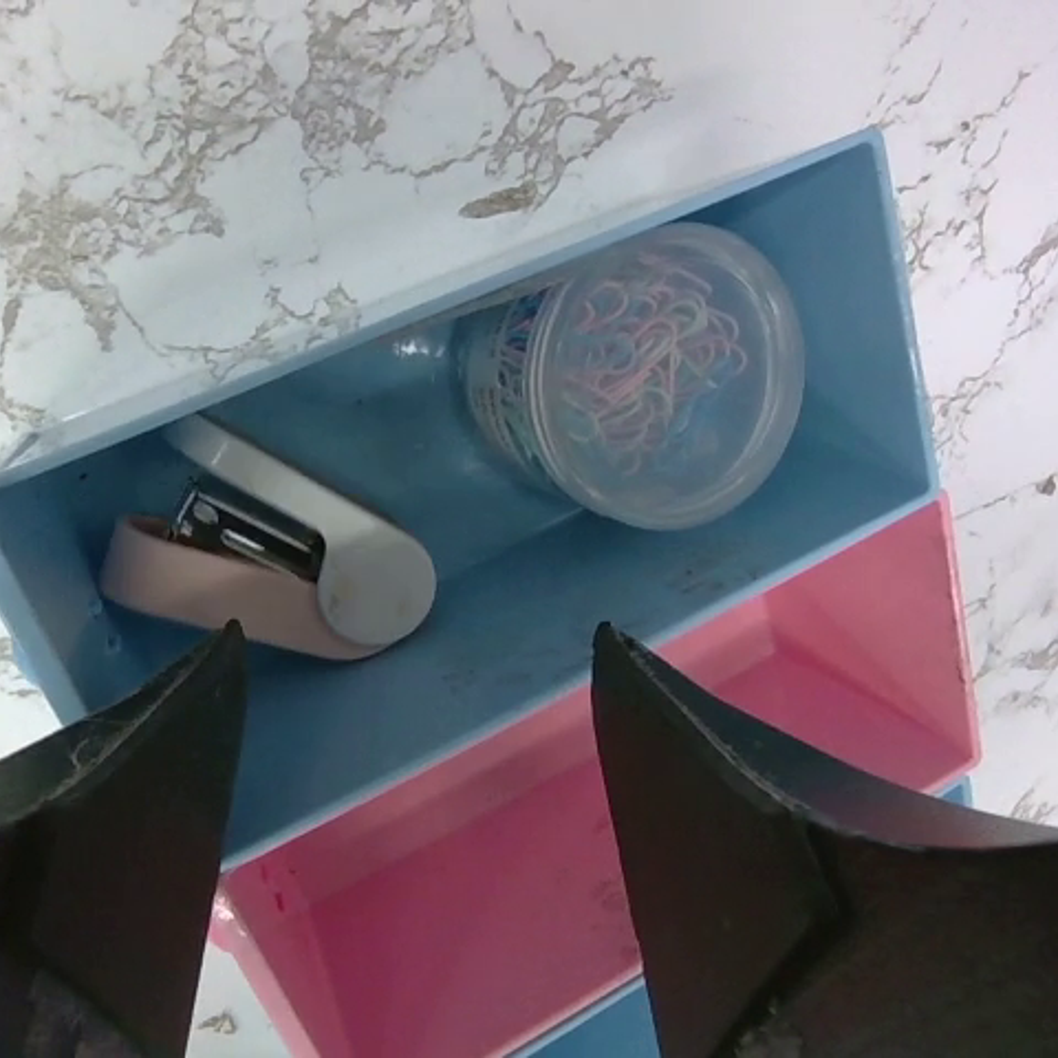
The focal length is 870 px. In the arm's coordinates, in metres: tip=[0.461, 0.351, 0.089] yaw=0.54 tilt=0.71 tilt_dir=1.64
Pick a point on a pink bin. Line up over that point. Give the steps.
Pink bin: at (448, 920)
Going straight down, the gripper lands at: (356, 591)
Error right in the picture ≈ 0.022 m
Error up in the picture ≈ -0.088 m
Picture right, in the arm's axes = (cos(yaw), sin(yaw)) = (cos(0.54), sin(0.54)) = (0.858, 0.514)
Picture up, in the arm's axes = (-sin(yaw), cos(yaw)) = (-0.514, 0.858)
Move = error right * picture right + error up * picture up = 0.022 * (0.858, 0.514) + (-0.088) * (-0.514, 0.858) = (0.064, -0.064) m
Goal = tip + move = (0.461, 0.351) + (0.064, -0.064) = (0.525, 0.287) m
Distance to move = sqrt(0.064^2 + (-0.064)^2) = 0.091 m
Lined up to begin with (within 0.02 m)? 0.091 >= 0.02, so no
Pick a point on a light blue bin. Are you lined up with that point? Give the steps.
Light blue bin: at (532, 571)
Going straight down, the gripper lands at: (356, 591)
Error right in the picture ≈ 0.046 m
Error up in the picture ≈ -0.003 m
Picture right, in the arm's axes = (cos(yaw), sin(yaw)) = (cos(0.54), sin(0.54)) = (0.858, 0.514)
Picture up, in the arm's axes = (-sin(yaw), cos(yaw)) = (-0.514, 0.858)
Move = error right * picture right + error up * picture up = 0.046 * (0.858, 0.514) + (-0.003) * (-0.514, 0.858) = (0.041, 0.021) m
Goal = tip + move = (0.461, 0.351) + (0.041, 0.021) = (0.502, 0.372) m
Distance to move = sqrt(0.041^2 + 0.021^2) = 0.046 m
Lined up (within 0.02 m)? 0.046 >= 0.02, so no
